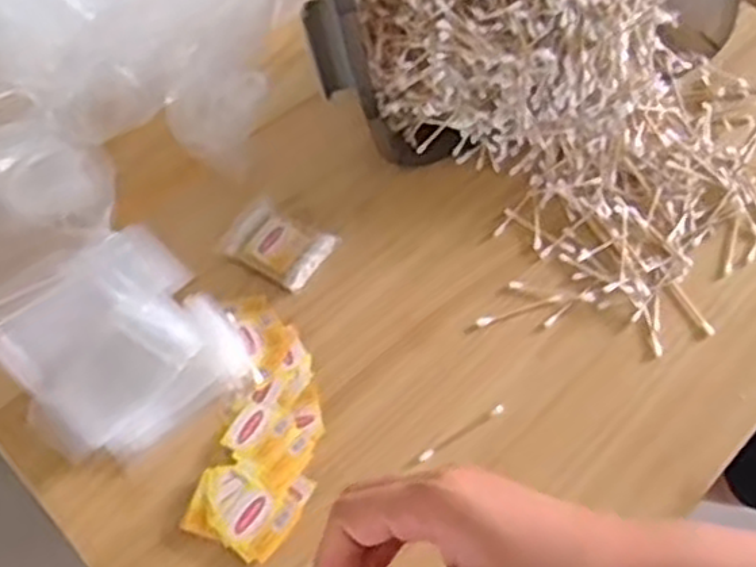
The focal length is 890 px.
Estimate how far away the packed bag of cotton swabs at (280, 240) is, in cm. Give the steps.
Endpoints: (234, 222), (318, 270)
True size ≈ 8.1 cm
Size in pixels = √((318 - 234)² + (270 - 222)²) = 97 px
Distance from the camera = focal length · true size / size in pixels = 890 · 8.1 / 97 = 74.3 cm
